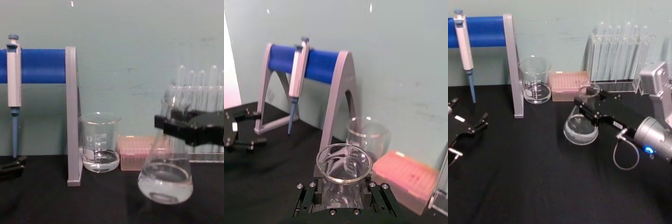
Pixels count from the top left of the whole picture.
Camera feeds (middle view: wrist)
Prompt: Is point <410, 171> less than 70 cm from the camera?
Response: yes

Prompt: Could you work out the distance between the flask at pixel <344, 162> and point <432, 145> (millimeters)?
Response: approximately 301 mm

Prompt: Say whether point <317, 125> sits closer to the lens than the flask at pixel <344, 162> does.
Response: no

